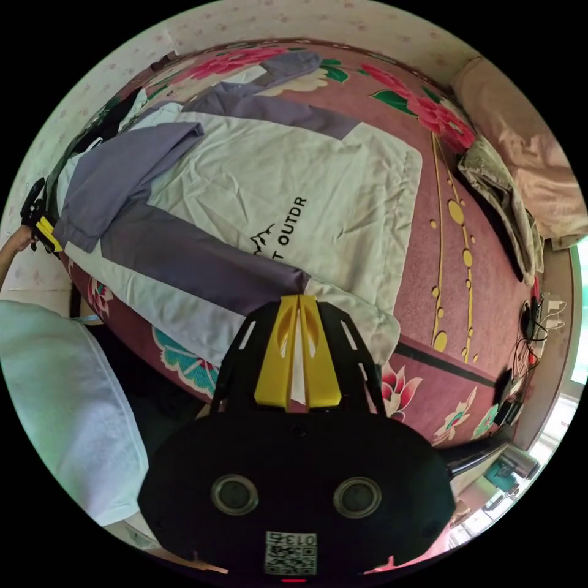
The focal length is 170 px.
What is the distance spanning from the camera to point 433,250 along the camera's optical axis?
0.26 meters

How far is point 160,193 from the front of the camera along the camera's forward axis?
23.3 cm

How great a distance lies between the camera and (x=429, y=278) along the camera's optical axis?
25.8 centimetres

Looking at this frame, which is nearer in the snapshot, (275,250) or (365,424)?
(365,424)

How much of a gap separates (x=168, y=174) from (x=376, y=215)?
0.40m

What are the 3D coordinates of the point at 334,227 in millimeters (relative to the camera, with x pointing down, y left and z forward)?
(-106, -59, 239)

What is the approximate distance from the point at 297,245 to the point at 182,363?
0.29 metres

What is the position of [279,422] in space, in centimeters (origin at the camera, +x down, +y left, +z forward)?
(4.0, 0.5, 4.7)

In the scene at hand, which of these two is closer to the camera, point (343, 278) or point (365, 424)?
point (365, 424)

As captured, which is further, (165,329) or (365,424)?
(165,329)

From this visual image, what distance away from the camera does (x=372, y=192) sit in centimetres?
23.9

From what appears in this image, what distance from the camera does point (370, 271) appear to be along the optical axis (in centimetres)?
23.9

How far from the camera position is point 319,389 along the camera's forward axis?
63 millimetres

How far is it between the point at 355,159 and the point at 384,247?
17.0 cm

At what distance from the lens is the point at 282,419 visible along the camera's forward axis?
4.8 centimetres

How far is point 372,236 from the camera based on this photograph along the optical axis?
24.0cm

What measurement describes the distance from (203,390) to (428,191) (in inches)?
24.09

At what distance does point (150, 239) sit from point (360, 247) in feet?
1.16

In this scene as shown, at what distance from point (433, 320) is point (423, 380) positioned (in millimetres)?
122

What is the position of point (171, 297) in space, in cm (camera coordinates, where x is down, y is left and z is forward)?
(-0.2, 19.8, 23.4)

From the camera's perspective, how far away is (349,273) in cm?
24.1
